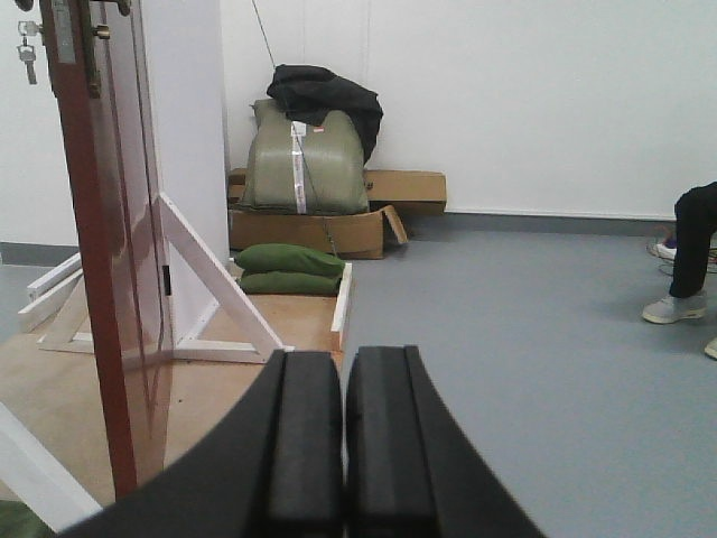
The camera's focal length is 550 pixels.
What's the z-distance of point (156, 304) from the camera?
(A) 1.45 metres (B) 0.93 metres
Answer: A
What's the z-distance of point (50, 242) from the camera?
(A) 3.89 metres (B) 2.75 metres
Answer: B
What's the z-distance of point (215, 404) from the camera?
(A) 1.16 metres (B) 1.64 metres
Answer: B
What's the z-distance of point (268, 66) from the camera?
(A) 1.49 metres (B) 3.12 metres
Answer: B
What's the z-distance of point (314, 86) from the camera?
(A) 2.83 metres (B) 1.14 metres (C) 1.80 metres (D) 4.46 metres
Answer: A
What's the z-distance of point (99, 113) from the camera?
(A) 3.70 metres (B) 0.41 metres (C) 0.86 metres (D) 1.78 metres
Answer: C
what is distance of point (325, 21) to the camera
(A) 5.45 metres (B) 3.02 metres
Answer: B
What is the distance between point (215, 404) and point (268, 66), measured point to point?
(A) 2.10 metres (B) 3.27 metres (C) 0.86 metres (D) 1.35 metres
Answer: A
